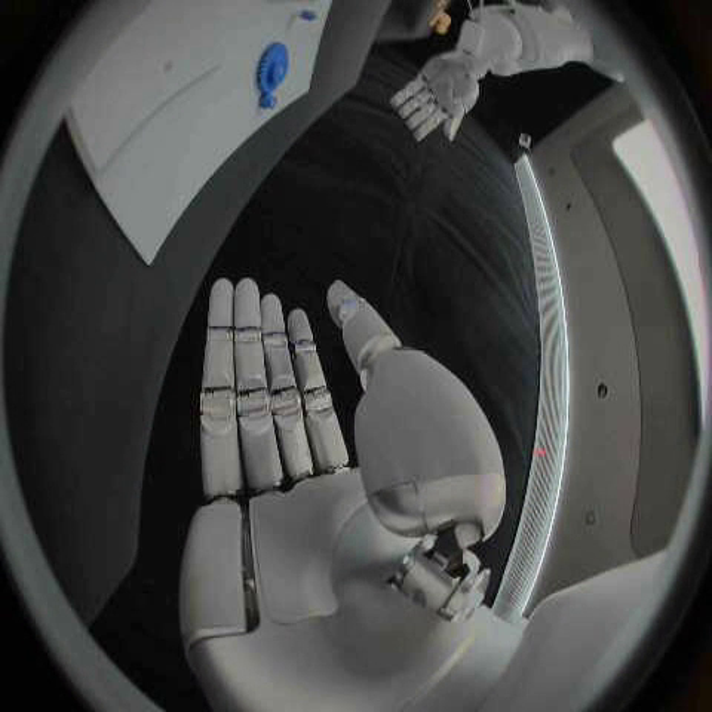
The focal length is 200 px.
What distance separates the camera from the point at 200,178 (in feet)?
0.538

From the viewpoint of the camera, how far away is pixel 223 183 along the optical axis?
20.9cm

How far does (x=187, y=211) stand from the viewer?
0.566 feet
